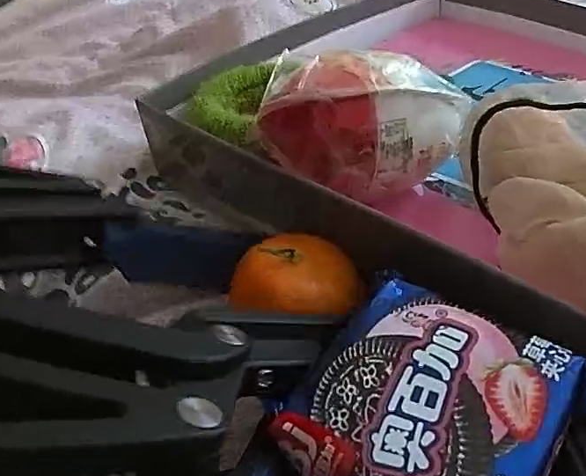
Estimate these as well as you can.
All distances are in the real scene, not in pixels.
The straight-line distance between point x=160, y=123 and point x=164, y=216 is 3.6 centimetres.
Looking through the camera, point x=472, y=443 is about 8.7 centimetres away.
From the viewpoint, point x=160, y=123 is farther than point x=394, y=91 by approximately 4.6 centimetres.
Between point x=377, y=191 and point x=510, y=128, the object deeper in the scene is point x=377, y=191.
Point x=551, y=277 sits 11.4 centimetres from the camera.
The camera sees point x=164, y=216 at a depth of 21.1 centimetres.
